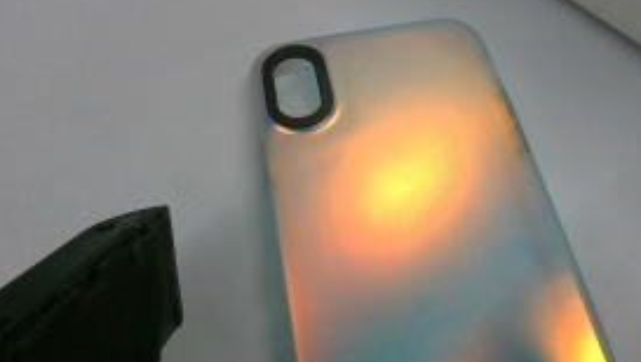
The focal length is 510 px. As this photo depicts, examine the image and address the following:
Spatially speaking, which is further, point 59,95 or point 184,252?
point 59,95

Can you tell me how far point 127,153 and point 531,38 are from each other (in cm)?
13.8

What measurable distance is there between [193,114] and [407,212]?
2.91 inches

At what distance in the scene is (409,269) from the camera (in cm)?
13.1

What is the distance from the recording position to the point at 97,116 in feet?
0.55

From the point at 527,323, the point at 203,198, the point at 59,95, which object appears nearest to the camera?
the point at 527,323

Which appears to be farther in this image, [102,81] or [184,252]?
[102,81]

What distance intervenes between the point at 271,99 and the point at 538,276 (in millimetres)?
91

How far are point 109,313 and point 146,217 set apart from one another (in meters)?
0.01

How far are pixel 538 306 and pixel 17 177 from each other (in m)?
0.15

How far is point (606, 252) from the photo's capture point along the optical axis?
13.2 cm

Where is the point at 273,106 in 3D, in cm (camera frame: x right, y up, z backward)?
(-1.3, 2.2, -15.5)

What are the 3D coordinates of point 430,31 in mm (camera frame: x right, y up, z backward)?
(38, 50, -171)

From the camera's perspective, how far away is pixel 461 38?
0.17 metres

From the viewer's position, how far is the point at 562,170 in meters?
0.15

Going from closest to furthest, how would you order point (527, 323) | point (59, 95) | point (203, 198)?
1. point (527, 323)
2. point (203, 198)
3. point (59, 95)

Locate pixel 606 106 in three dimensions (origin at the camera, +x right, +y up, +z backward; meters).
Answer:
(0.093, 0.024, -0.157)

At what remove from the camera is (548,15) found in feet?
0.59

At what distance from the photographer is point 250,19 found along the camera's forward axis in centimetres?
18.4

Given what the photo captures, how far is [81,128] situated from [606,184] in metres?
0.16

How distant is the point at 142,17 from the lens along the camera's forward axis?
18.8 cm

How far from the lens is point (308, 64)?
0.16 meters

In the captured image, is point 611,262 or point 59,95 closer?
point 611,262
